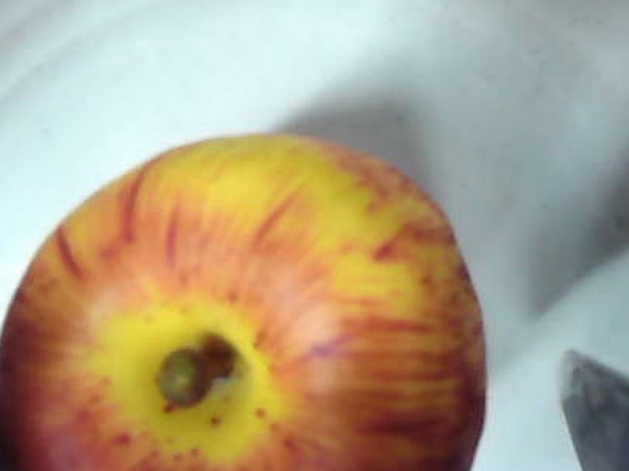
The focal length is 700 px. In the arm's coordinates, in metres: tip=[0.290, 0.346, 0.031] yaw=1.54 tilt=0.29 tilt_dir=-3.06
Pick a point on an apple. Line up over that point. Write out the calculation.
Apple: at (241, 370)
Going straight down, the gripper lands at: (322, 370)
Offset right in the picture ≈ -0.009 m
Offset up in the picture ≈ 0.013 m
Picture right, in the arm's axes = (cos(yaw), sin(yaw)) = (cos(1.54), sin(1.54)) = (0.031, 1.000)
Picture up, in the arm's axes = (-sin(yaw), cos(yaw)) = (-1.000, 0.031)
Move = offset right · picture right + offset up · picture up = -0.009 · (0.031, 1.000) + 0.013 · (-1.000, 0.031) = (-0.013, -0.009) m
Goal = tip + move = (0.290, 0.346) + (-0.013, -0.009) = (0.277, 0.337) m
Length of the move = √((-0.013)² + (-0.009)²) = 0.016 m
Lined up to begin with (within 0.02 m)? 0.016 < 0.02, so yes
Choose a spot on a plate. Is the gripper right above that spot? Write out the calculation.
Plate: at (514, 52)
Going straight down, the gripper lands at: (322, 370)
Offset right in the picture ≈ 0.036 m
Offset up in the picture ≈ 0.061 m
Picture right, in the arm's axes = (cos(yaw), sin(yaw)) = (cos(1.54), sin(1.54)) = (0.031, 1.000)
Picture up, in the arm's axes = (-sin(yaw), cos(yaw)) = (-1.000, 0.031)
Move = offset right · picture right + offset up · picture up = 0.036 · (0.031, 1.000) + 0.061 · (-1.000, 0.031) = (-0.060, 0.038) m
Goal = tip + move = (0.290, 0.346) + (-0.060, 0.038) = (0.230, 0.384) m
Length of the move = √((-0.060)² + 0.038²) = 0.071 m
Lined up (within 0.02 m)? 0.071 ≥ 0.02, so no
